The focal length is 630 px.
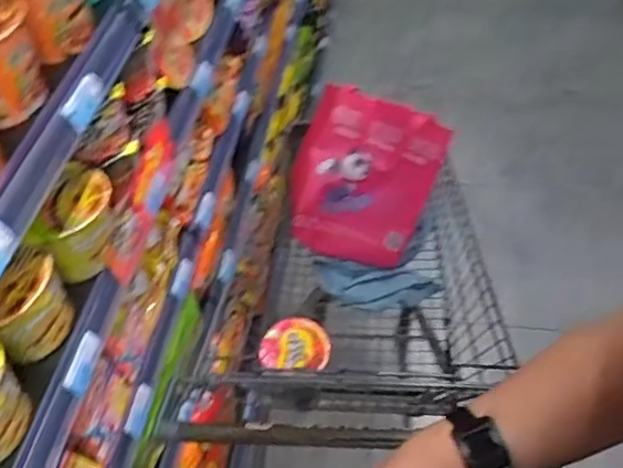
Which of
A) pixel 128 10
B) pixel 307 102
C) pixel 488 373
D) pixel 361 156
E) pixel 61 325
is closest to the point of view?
pixel 61 325

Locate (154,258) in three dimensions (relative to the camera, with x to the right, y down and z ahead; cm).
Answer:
(-29.2, 4.6, 117.2)

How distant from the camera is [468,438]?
0.493 m

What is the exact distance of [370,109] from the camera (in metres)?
1.296

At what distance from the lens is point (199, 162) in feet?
4.395

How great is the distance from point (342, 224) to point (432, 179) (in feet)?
0.698

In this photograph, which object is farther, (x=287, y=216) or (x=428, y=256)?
(x=287, y=216)

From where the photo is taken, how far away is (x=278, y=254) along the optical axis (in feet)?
5.676

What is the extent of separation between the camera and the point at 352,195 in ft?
4.371

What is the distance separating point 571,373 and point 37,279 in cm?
58.7

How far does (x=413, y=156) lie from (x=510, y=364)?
0.506 meters

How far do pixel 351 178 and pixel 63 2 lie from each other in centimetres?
69.8

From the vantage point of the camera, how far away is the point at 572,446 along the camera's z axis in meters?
0.501

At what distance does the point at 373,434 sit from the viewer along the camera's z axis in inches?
30.17

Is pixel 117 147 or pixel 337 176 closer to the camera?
pixel 117 147

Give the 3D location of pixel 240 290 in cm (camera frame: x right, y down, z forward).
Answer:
(-19.0, 15.1, 167.9)

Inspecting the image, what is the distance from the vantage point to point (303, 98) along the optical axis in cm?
234.2

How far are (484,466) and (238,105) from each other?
1236 millimetres

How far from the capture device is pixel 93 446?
92.0 cm

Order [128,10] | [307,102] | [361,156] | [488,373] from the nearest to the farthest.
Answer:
1. [128,10]
2. [488,373]
3. [361,156]
4. [307,102]

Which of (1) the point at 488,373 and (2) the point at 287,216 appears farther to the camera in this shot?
(2) the point at 287,216

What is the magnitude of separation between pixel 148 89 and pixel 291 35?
119.7cm

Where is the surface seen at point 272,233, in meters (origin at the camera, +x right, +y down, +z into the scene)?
(-0.111, -0.002, 1.786)
